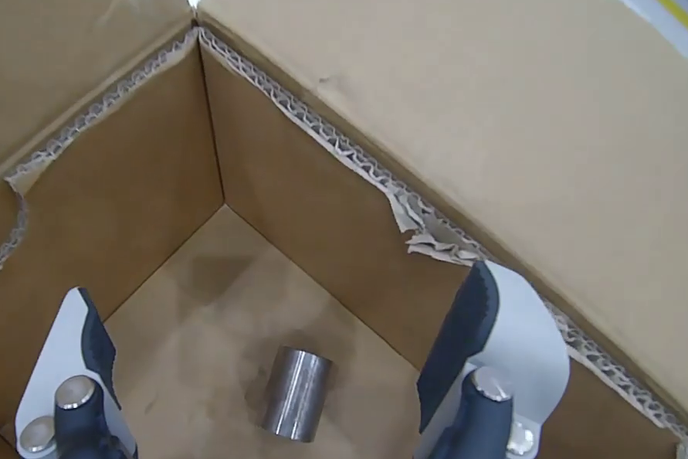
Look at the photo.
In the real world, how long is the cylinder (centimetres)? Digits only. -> 5.0
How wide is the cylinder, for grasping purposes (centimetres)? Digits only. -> 3.5
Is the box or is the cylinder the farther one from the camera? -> cylinder
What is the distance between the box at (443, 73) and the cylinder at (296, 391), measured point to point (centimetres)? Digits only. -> 18.1
